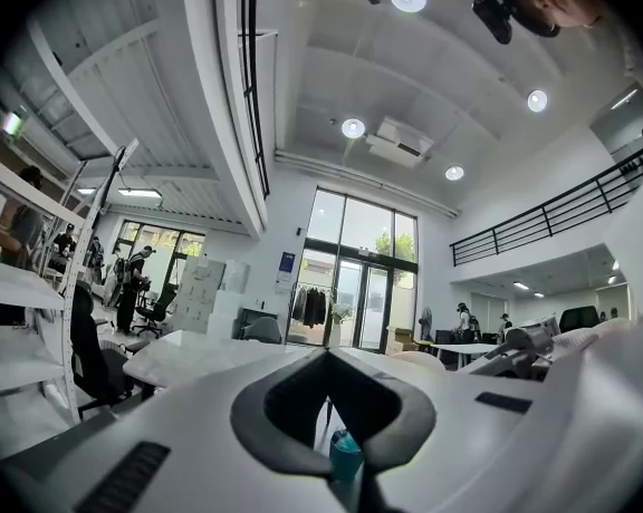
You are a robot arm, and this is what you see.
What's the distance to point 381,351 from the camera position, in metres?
3.839 m
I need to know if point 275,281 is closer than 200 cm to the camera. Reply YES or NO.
NO
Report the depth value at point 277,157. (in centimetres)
430.3 cm
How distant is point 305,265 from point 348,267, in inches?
44.7 in
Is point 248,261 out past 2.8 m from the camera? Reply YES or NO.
YES
